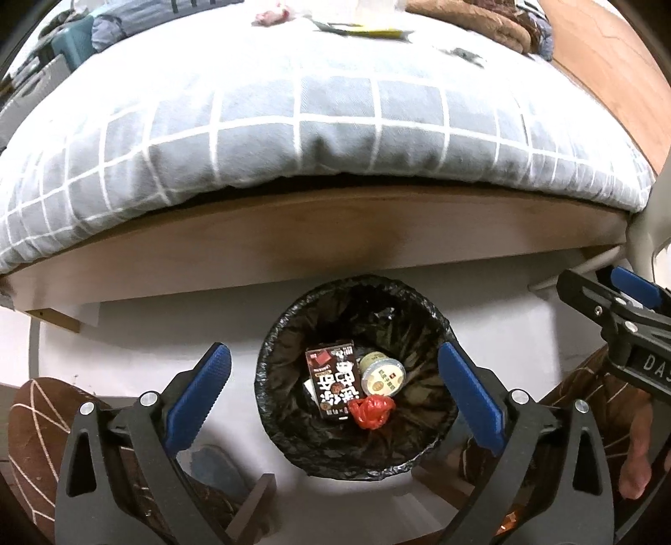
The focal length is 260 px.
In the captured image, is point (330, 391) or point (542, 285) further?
point (542, 285)

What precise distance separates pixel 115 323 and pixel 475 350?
1.02m

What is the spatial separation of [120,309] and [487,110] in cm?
88.3

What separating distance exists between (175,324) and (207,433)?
284 millimetres

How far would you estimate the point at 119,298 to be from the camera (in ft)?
1.04

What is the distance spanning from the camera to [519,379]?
56.1cm

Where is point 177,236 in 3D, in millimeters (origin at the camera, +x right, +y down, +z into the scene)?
(-149, -37, 212)

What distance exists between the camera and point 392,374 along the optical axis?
459mm

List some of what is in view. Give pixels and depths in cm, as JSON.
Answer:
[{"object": "bin", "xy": [436, 319], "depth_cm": 34.1}]

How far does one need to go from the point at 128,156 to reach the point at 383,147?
0.17 m

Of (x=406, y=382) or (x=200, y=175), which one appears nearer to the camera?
(x=200, y=175)

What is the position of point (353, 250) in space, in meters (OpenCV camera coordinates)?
(0.023, -0.029, 0.298)

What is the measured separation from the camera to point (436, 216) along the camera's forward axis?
0.828 ft

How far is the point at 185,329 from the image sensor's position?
559 millimetres

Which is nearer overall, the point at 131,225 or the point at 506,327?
the point at 131,225

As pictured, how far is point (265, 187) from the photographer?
0.655 feet

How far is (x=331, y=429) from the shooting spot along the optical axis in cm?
39.1

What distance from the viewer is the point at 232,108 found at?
0.12 m
